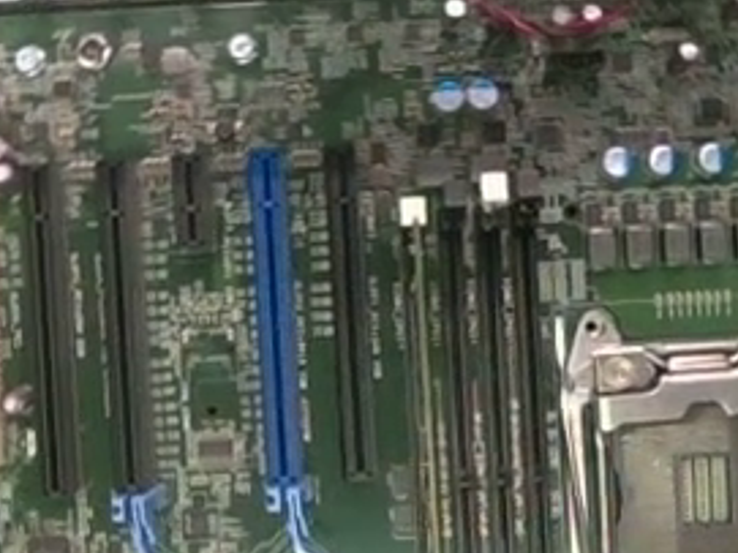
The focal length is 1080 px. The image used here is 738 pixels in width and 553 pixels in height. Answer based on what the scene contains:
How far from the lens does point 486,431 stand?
0.30 metres

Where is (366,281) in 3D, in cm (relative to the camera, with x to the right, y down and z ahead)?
(0.0, 0.2, 30.4)

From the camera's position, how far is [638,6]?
0.995 feet

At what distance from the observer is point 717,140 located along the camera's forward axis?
0.992 ft

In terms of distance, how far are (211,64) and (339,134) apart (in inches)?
1.62

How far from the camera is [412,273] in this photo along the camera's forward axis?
302mm

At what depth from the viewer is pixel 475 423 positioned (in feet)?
0.99

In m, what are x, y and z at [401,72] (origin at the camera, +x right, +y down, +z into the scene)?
(0.010, -0.058, 0.305)

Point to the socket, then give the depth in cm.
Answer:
[706, 491], 30.1 cm

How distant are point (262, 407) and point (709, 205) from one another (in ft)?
0.46

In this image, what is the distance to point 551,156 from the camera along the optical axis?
11.95 inches

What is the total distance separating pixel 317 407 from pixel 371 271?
0.04 m

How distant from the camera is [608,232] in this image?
297mm

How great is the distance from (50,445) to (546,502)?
0.455 ft

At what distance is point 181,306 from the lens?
306 mm
